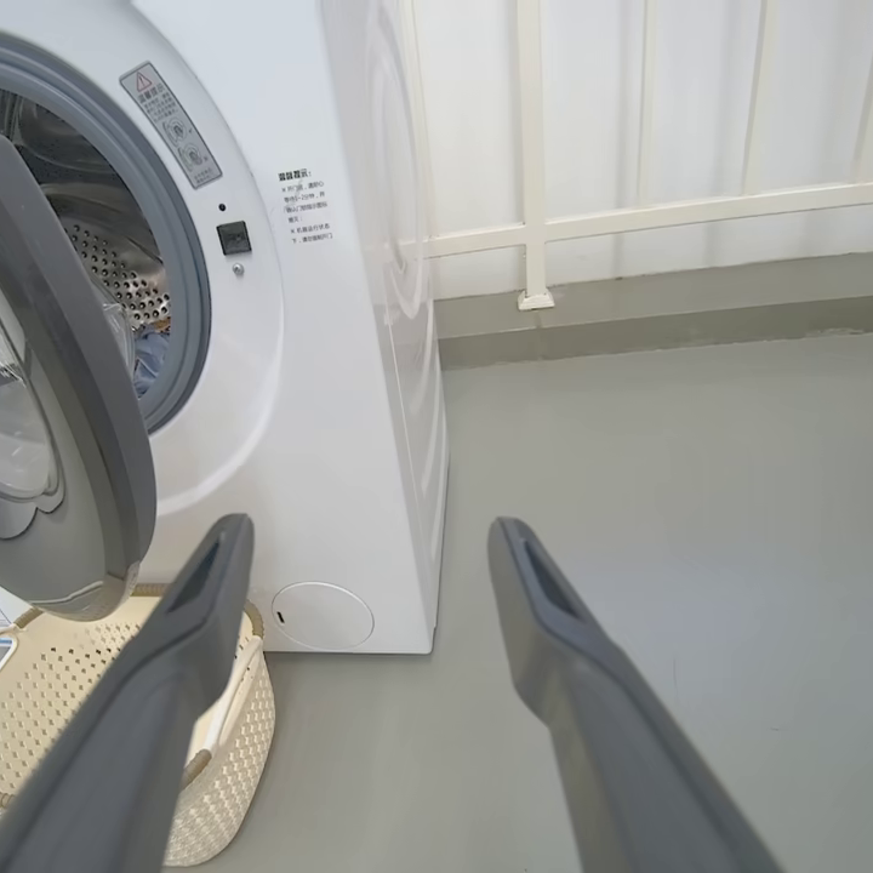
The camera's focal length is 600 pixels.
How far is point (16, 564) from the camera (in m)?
0.46
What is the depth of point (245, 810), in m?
0.51
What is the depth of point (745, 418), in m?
0.89
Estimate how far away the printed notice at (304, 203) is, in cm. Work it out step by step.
Actual size ~ 4.5 cm
Edges: (299, 168), (311, 241)
Apparent size = sqrt((311 - 299)**2 + (241 - 168)**2) = 74 px
Depth = focal length * actual size / apparent size = 600 * 4.5 / 74 = 36.5 cm
